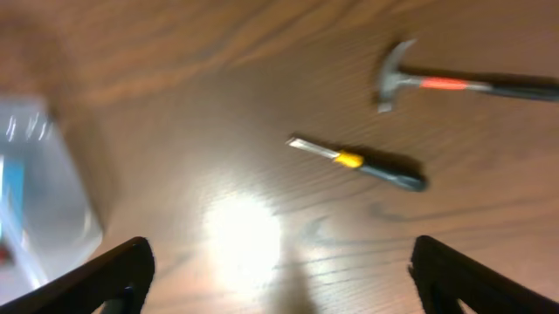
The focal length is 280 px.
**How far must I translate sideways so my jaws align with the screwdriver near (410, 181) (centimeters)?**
right: 13.3 centimeters

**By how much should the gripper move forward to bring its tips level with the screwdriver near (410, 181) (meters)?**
about 0.175 meters

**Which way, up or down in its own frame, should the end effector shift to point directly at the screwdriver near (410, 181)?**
down

